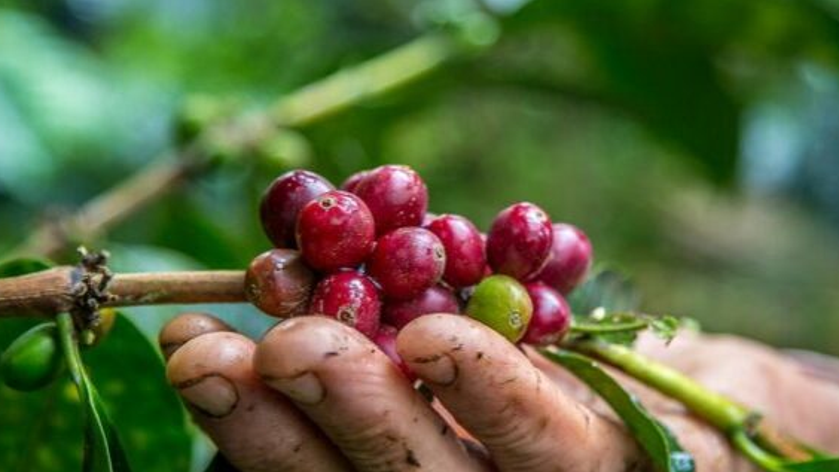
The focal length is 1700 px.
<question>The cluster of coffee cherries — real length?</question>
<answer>Approx. 5.8 cm</answer>
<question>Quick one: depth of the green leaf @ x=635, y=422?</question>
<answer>Approx. 32.2 cm</answer>
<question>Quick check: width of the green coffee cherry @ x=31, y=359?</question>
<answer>Approx. 1.0 cm</answer>
